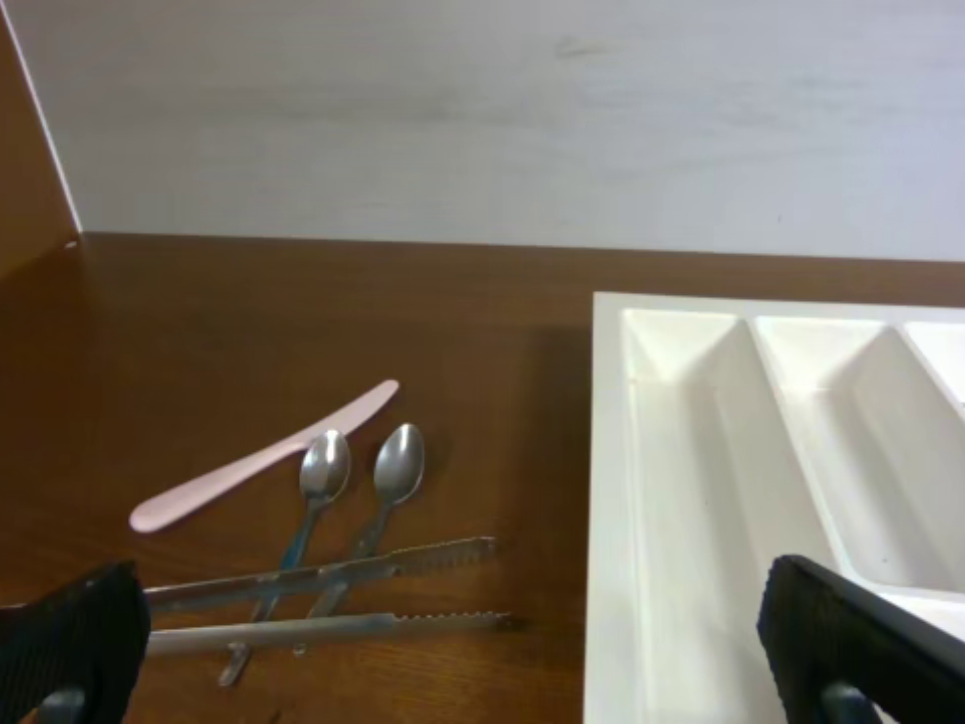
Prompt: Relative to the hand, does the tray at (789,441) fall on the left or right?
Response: right

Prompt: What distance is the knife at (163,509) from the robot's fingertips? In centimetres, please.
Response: 29.8 centimeters

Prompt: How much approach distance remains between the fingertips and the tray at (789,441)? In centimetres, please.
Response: 18.7 centimeters

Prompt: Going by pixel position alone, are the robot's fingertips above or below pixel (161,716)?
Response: above

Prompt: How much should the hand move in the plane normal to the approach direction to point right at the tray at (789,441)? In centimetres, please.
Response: right: 15.5 centimeters, then down: 9.4 centimeters

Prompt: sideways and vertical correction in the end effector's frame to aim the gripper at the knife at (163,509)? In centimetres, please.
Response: left: 15.7 centimeters, then down: 14.9 centimeters

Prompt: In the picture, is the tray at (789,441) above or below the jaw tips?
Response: above

